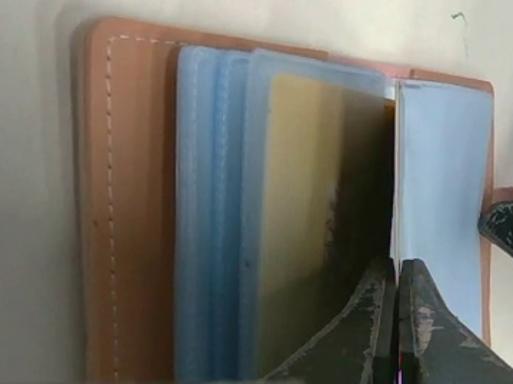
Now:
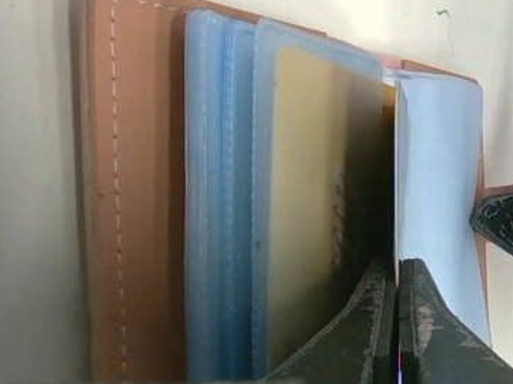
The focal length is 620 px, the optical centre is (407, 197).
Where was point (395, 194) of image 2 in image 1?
[393, 205]
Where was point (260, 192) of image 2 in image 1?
[250, 216]
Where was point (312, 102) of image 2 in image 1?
[307, 125]
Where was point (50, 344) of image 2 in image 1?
[49, 358]
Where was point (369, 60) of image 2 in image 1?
[371, 77]
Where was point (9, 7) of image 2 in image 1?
[12, 52]
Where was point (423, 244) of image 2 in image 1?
[425, 245]
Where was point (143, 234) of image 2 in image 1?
[137, 258]
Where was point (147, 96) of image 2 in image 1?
[143, 129]
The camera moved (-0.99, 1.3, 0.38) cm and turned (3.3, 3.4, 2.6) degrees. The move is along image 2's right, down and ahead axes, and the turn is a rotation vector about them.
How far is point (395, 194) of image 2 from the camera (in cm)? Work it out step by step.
Match in image 1: (393, 205)
Lens distortion: small
Without the rotation = (393, 205) rotated by (-3.3, -3.4, -2.6) degrees = (357, 242)
Parallax in y = 242 - 194 = 48 px
Pixels from centre = 242 - 197 = 45 px
Depth = (focal length * move down - pixels from centre * move ahead) / parallax = (620 * 1.3 - 45 * 0.38) / 48 = (806 - 17.1) / 48 = 788.9 / 48 = 16.4 cm
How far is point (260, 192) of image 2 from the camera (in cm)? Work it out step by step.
Match in image 1: (250, 216)
Lens distortion: small
Without the rotation = (250, 216) rotated by (-3.3, -3.4, -2.6) degrees = (211, 261)
Parallax in y = 261 - 192 = 69 px
Pixels from centre = 261 - 197 = 64 px
Depth = (focal length * move down - pixels from centre * move ahead) / parallax = (620 * 1.3 - 64 * 0.38) / 69 = (806 - 24.32) / 69 = 781.68 / 69 = 11.3 cm
